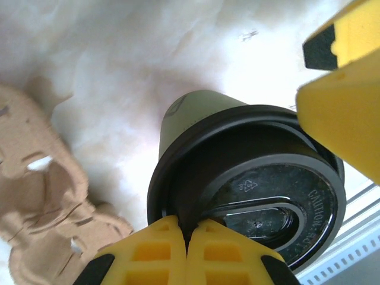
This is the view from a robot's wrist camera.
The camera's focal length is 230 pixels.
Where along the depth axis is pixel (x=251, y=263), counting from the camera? It's about 2.4 in away.
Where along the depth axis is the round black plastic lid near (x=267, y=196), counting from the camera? It's about 3.4 in away.
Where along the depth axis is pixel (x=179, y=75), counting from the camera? It's about 7.1 in away.
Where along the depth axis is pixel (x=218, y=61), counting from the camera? It's about 7.1 in away.
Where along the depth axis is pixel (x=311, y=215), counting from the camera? It's about 3.7 in away.
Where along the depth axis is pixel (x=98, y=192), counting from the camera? It's about 8.3 in away.
